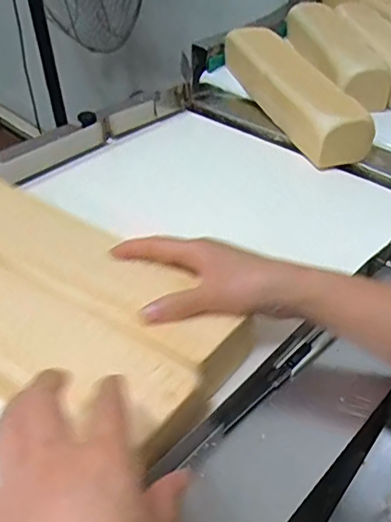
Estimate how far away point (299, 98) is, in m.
0.711
